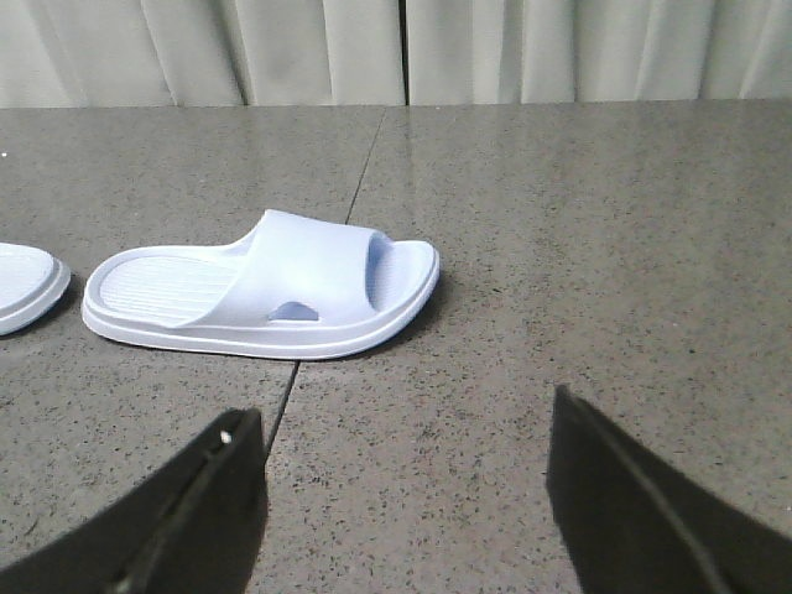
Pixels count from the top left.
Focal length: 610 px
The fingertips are 169 millimetres off the floor.
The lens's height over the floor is 264 millimetres.
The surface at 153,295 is 24 millimetres above the floor.
